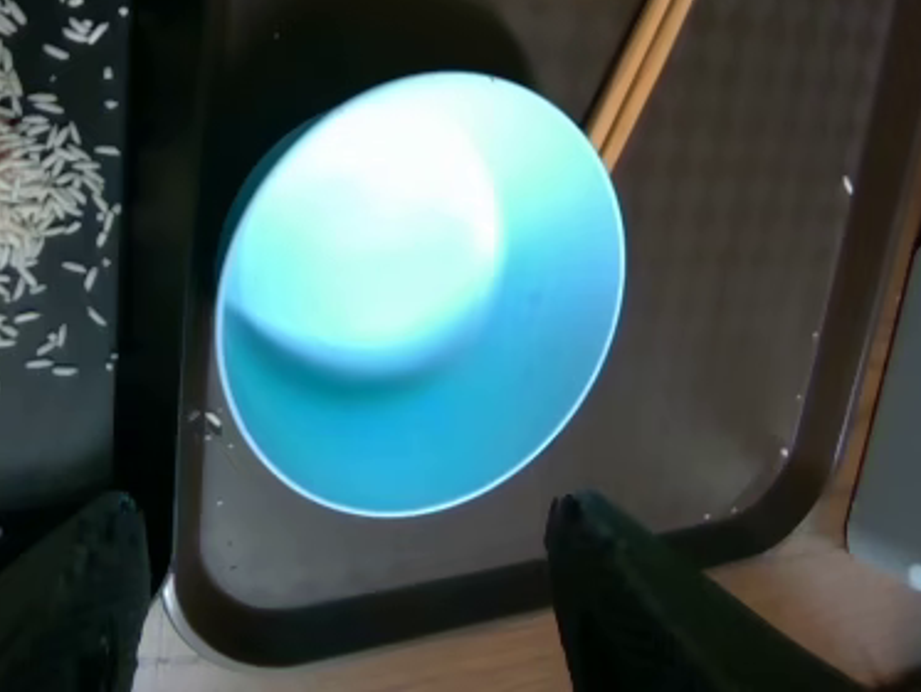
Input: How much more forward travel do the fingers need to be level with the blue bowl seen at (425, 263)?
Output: 155 mm
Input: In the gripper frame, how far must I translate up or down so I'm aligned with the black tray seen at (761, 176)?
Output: Down 39 mm
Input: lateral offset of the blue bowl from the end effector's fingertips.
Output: Right 27 mm
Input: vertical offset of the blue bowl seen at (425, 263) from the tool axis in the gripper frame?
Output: Down 43 mm
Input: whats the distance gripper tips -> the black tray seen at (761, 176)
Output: 278 mm
